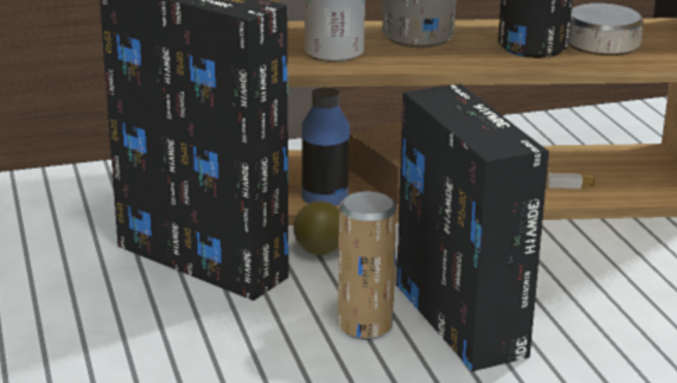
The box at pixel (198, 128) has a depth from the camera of 1.22 metres.
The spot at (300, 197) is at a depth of 1.44 metres.
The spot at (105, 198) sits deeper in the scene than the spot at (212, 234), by 0.20 metres.
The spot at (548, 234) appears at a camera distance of 1.40 metres.
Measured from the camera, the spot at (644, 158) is 1.55 metres away.
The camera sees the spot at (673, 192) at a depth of 1.46 metres.
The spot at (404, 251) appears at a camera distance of 1.26 metres.
